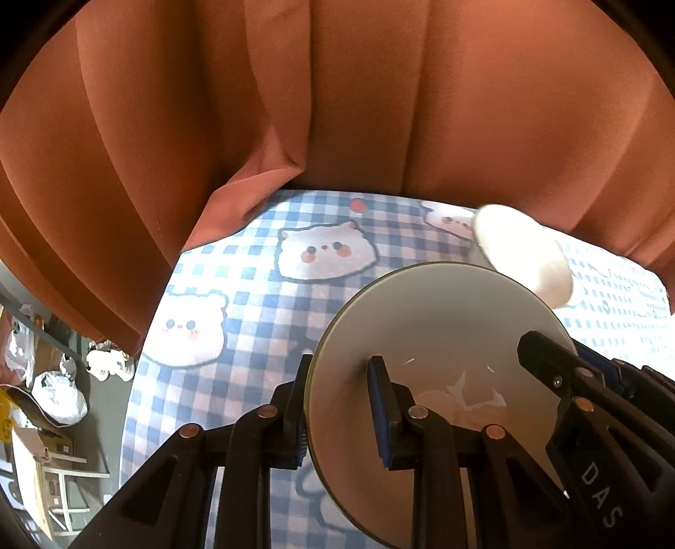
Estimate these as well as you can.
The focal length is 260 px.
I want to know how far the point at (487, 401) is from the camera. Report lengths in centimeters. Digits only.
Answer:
12
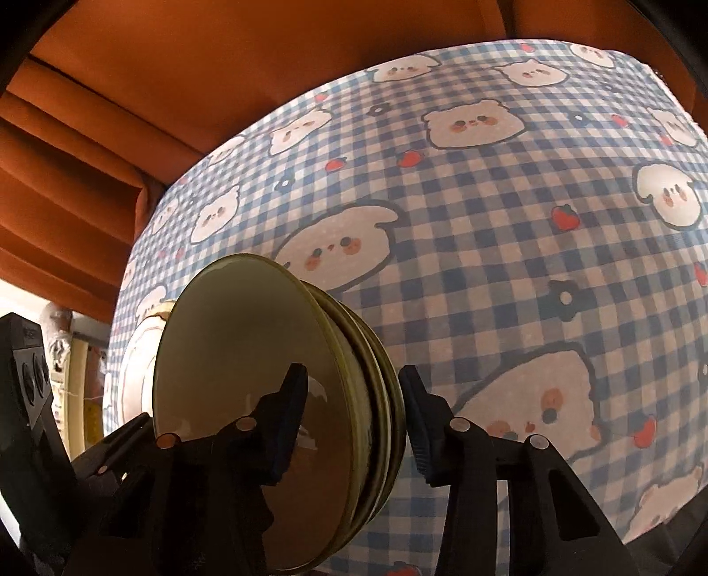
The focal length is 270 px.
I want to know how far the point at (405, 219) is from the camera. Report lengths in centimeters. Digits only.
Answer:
20
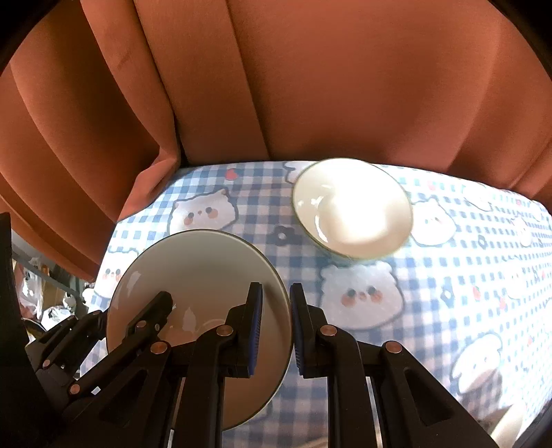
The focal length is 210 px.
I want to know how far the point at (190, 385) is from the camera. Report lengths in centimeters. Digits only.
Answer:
5
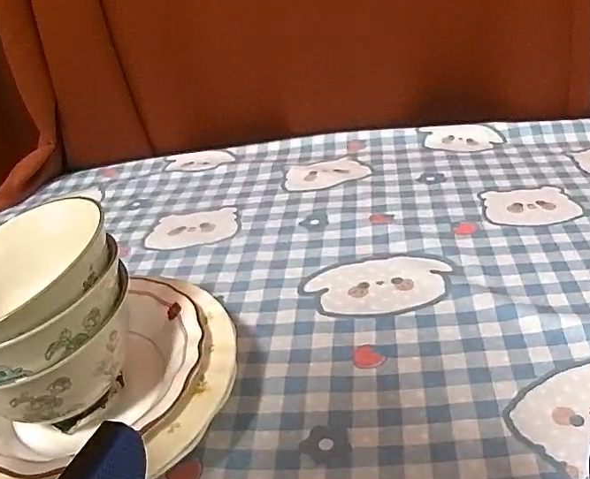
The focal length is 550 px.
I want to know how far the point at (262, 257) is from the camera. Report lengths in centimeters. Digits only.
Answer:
48
